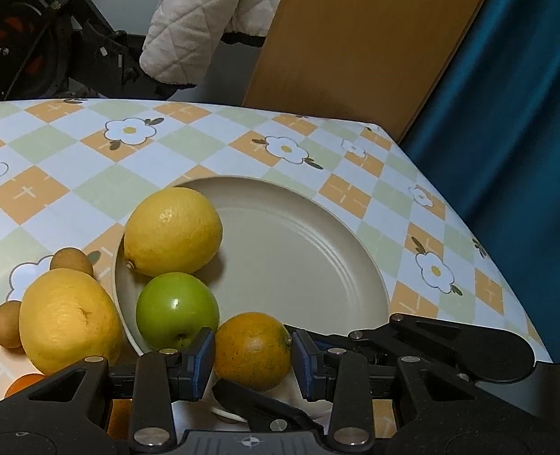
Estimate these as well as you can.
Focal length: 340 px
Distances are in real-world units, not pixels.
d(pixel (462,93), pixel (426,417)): 0.62 m
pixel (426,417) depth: 0.06 m
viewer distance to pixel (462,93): 0.52 m
